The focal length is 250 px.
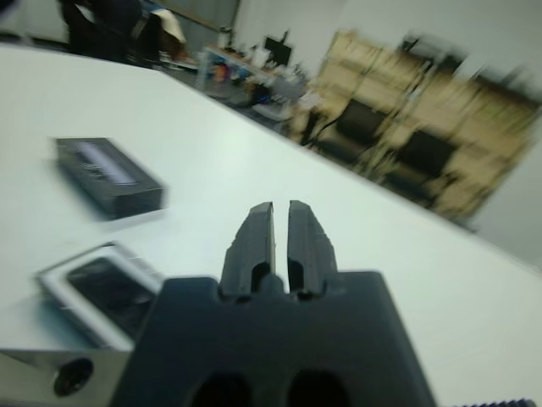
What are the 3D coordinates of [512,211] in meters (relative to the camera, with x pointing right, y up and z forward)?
(2.038, 0.053, 2.163)

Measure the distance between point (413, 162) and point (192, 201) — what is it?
101.63 inches

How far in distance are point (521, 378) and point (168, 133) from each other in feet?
1.771

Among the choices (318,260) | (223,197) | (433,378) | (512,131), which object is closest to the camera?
(318,260)

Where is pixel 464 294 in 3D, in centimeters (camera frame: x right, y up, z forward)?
(23.8, -9.9, 32.1)

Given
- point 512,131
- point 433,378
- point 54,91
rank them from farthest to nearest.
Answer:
point 512,131 > point 54,91 > point 433,378

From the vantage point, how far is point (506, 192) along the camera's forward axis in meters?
2.222

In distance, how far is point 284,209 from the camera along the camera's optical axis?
0.345 metres

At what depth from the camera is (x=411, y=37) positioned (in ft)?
8.359

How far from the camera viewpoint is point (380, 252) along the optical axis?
1.111 feet

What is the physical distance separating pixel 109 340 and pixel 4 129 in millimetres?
310

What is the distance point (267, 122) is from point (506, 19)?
8.249 ft

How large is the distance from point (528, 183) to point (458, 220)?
60.1 centimetres

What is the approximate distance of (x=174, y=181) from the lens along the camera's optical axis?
1.009ft

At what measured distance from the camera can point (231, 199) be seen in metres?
0.317

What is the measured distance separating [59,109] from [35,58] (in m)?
0.300

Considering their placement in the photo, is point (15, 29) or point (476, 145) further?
point (15, 29)

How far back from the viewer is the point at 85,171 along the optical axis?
22.0 centimetres

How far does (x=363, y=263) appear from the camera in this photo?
0.988 feet

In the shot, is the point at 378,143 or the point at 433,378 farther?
the point at 378,143

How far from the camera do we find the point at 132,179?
0.767ft

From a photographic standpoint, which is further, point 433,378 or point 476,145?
point 476,145

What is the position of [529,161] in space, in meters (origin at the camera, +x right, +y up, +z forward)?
(2.151, 0.482, 2.107)
